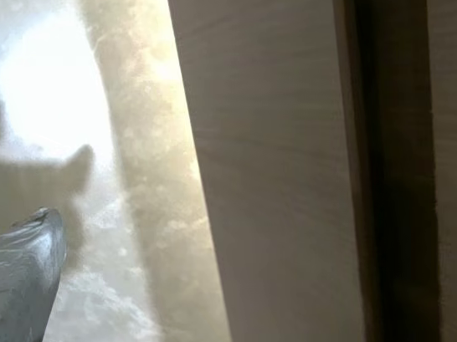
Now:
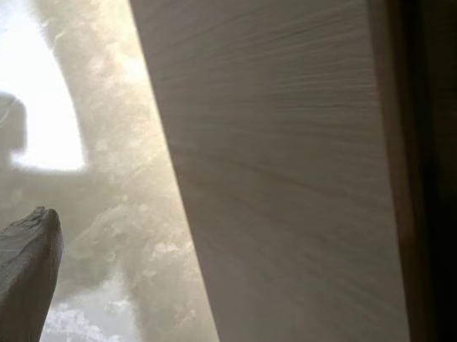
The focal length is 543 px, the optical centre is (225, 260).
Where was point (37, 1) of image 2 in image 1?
[85, 9]
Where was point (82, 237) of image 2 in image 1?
[107, 210]
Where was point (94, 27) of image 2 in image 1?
[129, 33]
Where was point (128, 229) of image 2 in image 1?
[146, 206]
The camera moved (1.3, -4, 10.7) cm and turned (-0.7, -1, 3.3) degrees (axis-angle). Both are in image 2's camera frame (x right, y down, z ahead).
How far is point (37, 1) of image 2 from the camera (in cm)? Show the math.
Same point in image 1: (85, 9)
Lens distortion: small
With the camera's turn undone = (85, 9) rotated by (0.7, 1, -3.3) degrees = (80, 10)
Shift in x = 80 - 37 = 43 px
Pixels from centre = 80 - 225 = -145 px
Depth = (focal length * move right - pixels from centre * move ahead) / shift = (543 * 1.3 - (-145) * 10.7) / 43 = (705.9 - (-1551.5)) / 43 = 2257.4 / 43 = 52.5 cm
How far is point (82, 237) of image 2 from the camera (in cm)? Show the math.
Same point in image 1: (107, 210)
Lens distortion: small
With the camera's turn undone = (107, 210) rotated by (0.7, 1, -3.3) degrees = (114, 210)
Shift in x = 114 - 82 = 32 px
Pixels from centre = 114 - 225 = -111 px
Depth = (focal length * move right - pixels from centre * move ahead) / shift = (543 * 1.3 - (-111) * 10.7) / 32 = (705.9 - (-1187.7)) / 32 = 1893.6 / 32 = 59.2 cm
